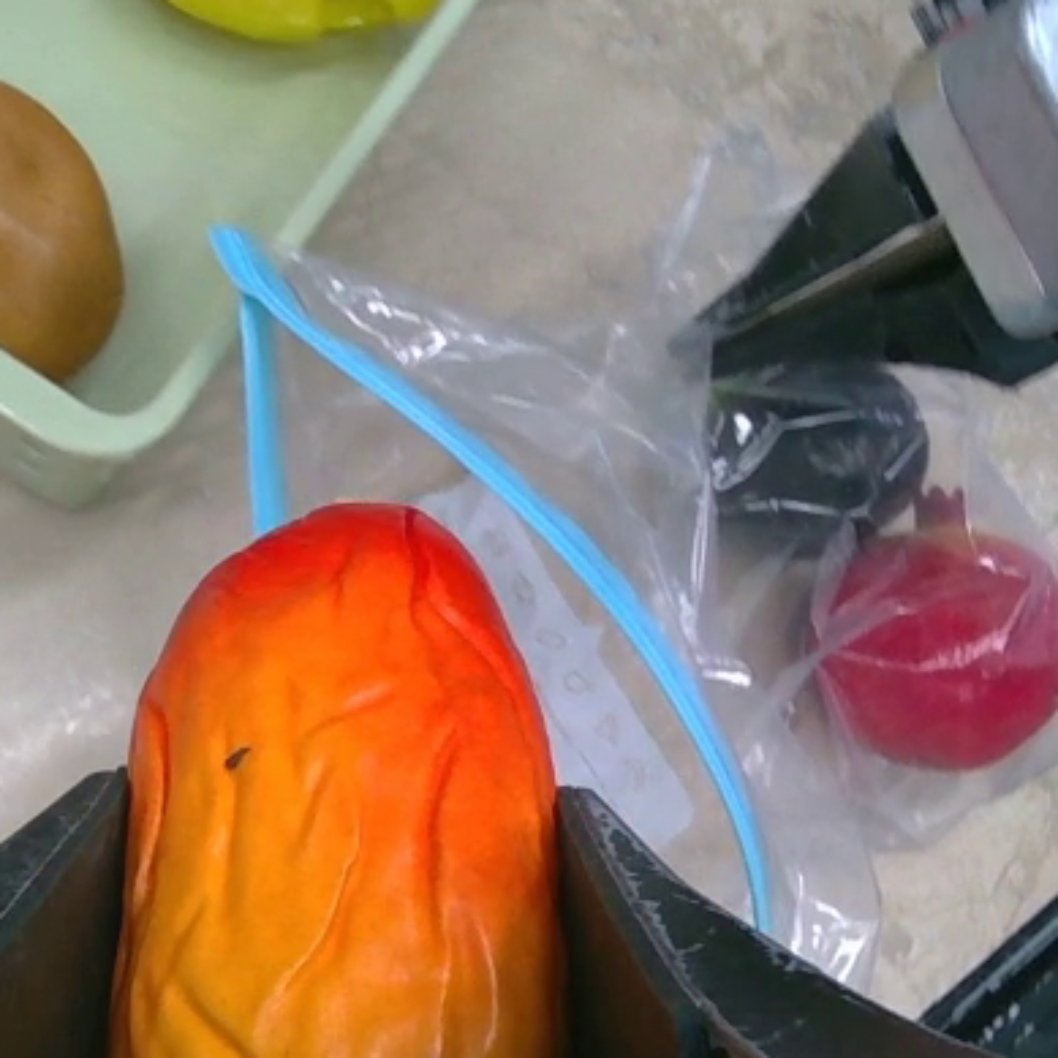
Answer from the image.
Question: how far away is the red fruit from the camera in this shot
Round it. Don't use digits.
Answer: Thirty-three centimetres.

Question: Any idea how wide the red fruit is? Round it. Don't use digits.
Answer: Seven centimetres.

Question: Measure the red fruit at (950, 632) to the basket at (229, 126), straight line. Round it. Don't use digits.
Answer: Twenty-five centimetres.

